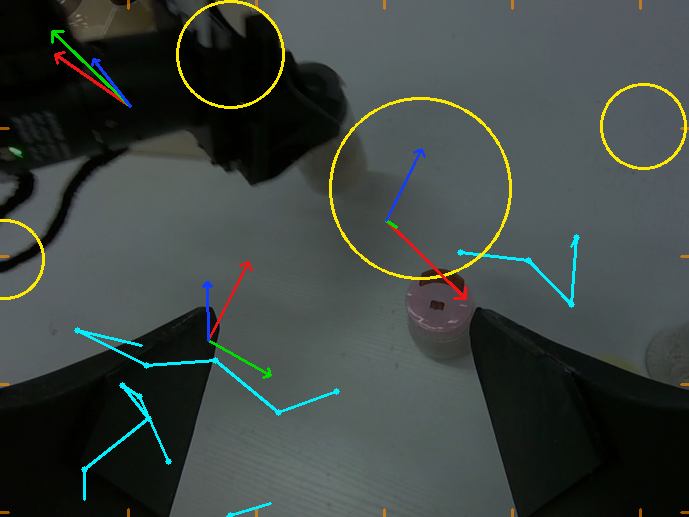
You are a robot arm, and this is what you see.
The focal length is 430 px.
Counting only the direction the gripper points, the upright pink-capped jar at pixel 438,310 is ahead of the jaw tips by 83mm.
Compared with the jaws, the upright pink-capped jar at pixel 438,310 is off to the right.
